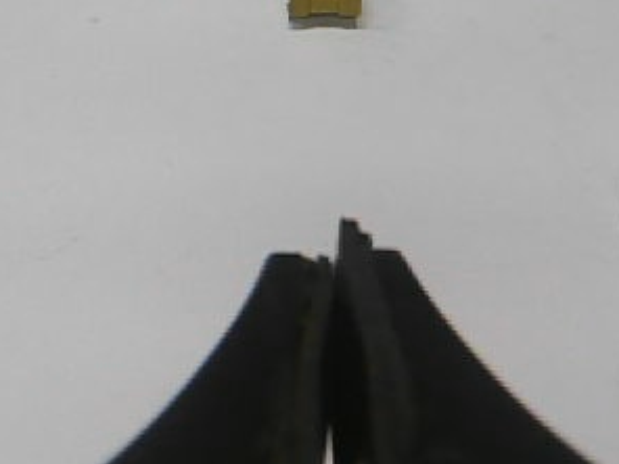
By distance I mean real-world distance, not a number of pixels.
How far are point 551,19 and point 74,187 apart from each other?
0.235 meters

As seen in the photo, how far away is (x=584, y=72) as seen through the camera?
1.504 ft

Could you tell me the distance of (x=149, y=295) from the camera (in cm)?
38.1

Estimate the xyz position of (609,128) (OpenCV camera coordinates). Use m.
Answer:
(0.129, -0.044, 0.437)

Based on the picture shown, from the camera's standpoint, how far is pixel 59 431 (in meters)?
0.349

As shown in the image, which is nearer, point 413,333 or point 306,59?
point 413,333

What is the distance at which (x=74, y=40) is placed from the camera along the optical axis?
46.1 centimetres

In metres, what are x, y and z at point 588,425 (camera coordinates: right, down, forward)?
(0.093, 0.064, 0.355)

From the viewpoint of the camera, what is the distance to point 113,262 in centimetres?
38.9

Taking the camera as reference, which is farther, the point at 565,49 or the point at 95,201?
the point at 565,49

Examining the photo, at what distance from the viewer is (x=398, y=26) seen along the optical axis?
0.475 metres

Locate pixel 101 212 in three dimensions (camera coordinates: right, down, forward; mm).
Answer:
(-81, -8, 403)

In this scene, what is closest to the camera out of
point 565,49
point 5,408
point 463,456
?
point 463,456

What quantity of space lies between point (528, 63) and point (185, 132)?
0.159 meters

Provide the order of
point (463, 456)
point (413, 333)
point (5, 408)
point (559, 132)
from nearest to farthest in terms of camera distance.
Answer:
point (463, 456)
point (413, 333)
point (5, 408)
point (559, 132)

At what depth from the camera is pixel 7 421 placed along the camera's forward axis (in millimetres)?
351

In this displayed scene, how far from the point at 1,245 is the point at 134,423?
0.298ft

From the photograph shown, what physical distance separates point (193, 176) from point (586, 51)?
193mm

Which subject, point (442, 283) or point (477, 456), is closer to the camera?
point (477, 456)

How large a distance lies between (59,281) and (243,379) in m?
0.303

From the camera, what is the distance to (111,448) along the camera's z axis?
34.6cm

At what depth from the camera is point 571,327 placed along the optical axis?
378 mm

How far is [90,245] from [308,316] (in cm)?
29.7
